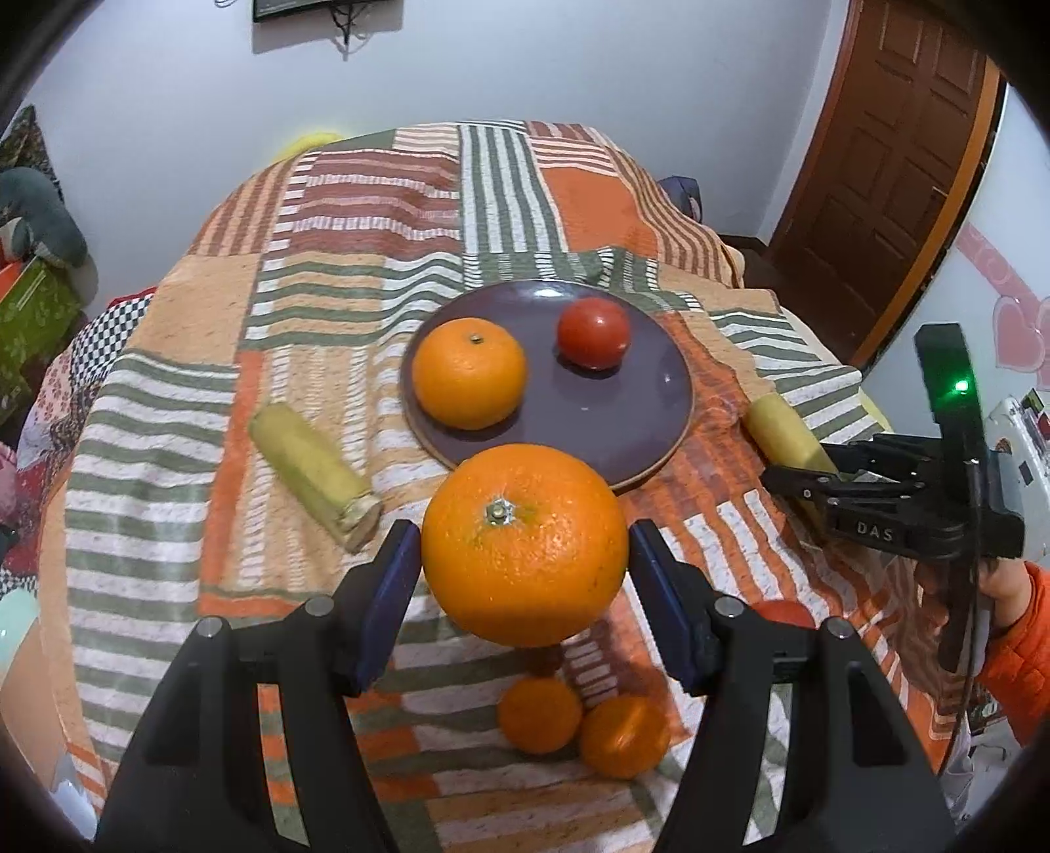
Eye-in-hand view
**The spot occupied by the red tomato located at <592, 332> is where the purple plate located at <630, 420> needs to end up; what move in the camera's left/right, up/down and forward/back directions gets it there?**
left: 2.3 centimeters, up: 5.7 centimeters, forward: 0.4 centimeters

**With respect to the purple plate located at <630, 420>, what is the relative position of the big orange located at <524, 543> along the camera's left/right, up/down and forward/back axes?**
left: 6.6 centimeters, down: 3.2 centimeters, back: 14.9 centimeters

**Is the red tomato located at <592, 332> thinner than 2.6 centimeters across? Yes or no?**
no

